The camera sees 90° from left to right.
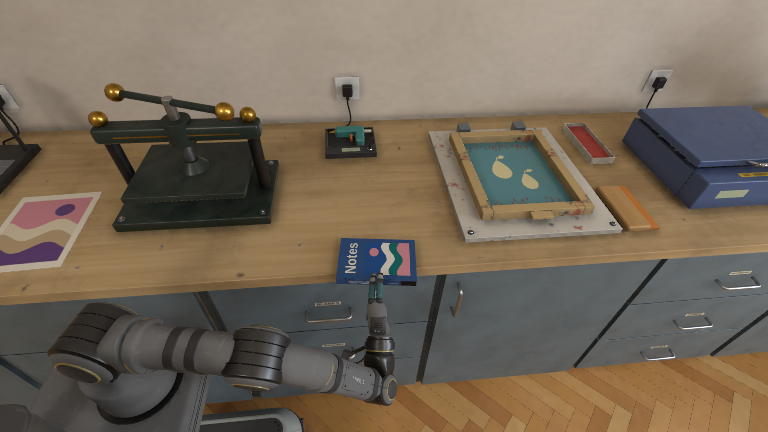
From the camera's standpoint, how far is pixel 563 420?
4.957 feet

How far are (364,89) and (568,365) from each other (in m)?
1.316

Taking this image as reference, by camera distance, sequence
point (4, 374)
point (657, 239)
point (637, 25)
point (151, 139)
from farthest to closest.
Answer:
1. point (637, 25)
2. point (4, 374)
3. point (657, 239)
4. point (151, 139)

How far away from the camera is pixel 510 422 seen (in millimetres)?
1501

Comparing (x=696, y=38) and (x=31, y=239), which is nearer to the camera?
(x=31, y=239)

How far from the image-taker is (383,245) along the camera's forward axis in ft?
3.197

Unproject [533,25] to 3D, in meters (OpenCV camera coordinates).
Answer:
(0.494, -0.629, 1.267)

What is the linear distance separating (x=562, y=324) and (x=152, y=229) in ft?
4.155

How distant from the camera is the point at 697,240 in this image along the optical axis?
1041mm

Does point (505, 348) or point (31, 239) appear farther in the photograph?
point (505, 348)

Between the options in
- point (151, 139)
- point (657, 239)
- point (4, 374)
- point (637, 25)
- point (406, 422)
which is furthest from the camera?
point (406, 422)

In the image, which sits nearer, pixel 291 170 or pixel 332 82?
pixel 291 170

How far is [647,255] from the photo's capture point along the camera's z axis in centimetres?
101.4

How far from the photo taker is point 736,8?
51.09 inches

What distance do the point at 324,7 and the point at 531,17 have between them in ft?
2.186

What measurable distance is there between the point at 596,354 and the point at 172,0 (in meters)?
1.872

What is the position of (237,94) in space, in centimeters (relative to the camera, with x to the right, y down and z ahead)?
(-50.7, -42.0, 132.7)

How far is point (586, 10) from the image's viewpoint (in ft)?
4.105

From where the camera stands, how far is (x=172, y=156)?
42.29 inches

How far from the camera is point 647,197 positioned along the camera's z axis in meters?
1.165

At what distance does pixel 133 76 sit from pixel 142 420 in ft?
3.501

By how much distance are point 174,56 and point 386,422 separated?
58.97 inches

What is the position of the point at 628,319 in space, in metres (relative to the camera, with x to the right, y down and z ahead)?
(0.825, 0.349, 1.294)
